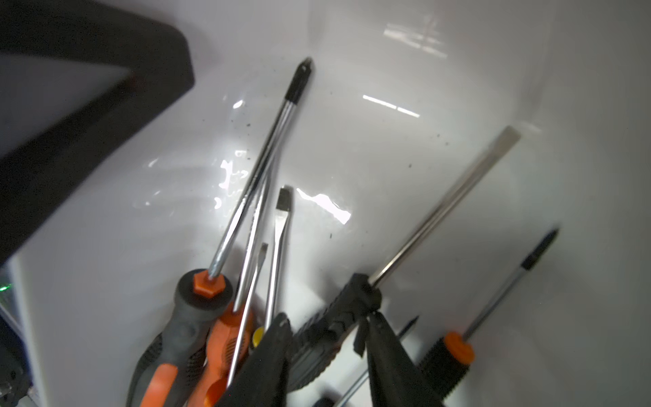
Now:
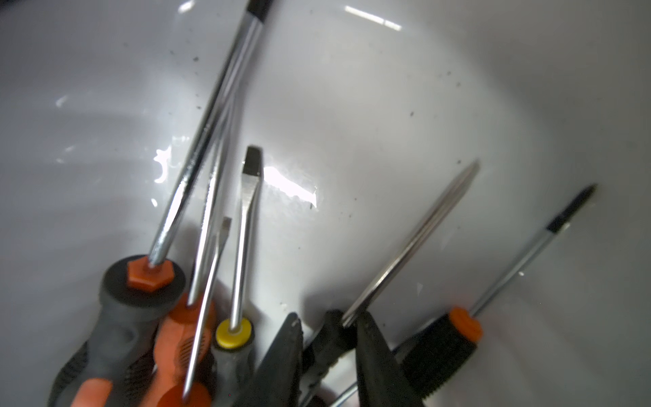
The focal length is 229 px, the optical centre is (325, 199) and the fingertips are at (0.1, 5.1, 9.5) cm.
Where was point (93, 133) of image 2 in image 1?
[173, 180]
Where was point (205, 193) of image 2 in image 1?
[250, 224]
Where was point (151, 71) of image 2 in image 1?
[216, 136]
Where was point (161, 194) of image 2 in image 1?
[219, 221]
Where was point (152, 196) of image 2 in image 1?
[213, 222]
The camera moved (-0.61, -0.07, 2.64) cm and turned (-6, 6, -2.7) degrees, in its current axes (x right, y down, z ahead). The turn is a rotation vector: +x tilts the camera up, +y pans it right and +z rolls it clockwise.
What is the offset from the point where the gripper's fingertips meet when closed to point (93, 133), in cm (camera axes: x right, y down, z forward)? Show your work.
In image 1: (173, 180)
Lens distortion: small
Corrected for the turn = (173, 180) rotated by (6, -6, 2.7) degrees = (134, 144)
Disparity in x = 134 - 93 = 41 px
Pixels from centre = 134 - 325 = -191 px
Depth = (focal length * move right - pixels from centre * move ahead) / disparity = (229 * (-0.61) - (-191) * 2.64) / 41 = (-139.69 - (-504.24)) / 41 = 364.55 / 41 = 8.9 cm
Right of the camera ≈ -9.1 cm
Down from the camera ≈ -2.4 cm
From the fingertips = (right, down, depth) - fingertips = (-9.1, -2.4, 8.9) - (0.1, 5.1, 9.5) = (-9.2, -7.5, -0.6) cm
Between the fingers? no
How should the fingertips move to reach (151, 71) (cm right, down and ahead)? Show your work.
In image 1: (216, 136)
Lens distortion: small, but non-square pixels can throw off triangulation
Depth ≈ 8.2 cm
Right of the camera ≈ -6.3 cm
Down from the camera ≈ -4.3 cm
From the fingertips = (right, down, depth) - fingertips = (-6.3, -4.3, 8.2) - (0.1, 5.1, 9.5) = (-6.4, -9.4, -1.3) cm
Between the fingers? no
